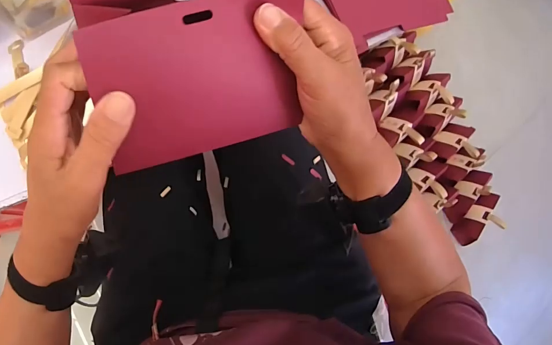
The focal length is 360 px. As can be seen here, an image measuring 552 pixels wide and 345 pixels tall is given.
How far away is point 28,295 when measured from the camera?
0.739 feet

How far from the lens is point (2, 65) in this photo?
0.381m

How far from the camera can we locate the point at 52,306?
0.240 metres

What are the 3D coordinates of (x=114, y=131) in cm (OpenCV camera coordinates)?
(-9.6, -2.4, 19.6)

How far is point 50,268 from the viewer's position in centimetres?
22.2

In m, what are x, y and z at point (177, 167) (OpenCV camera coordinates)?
(-0.136, -0.006, 0.480)

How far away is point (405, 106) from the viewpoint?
0.949 metres

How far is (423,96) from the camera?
0.931 meters

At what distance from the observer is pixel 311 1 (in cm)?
23.2

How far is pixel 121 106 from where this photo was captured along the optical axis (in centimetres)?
19.5

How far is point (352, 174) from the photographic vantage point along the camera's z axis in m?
0.289
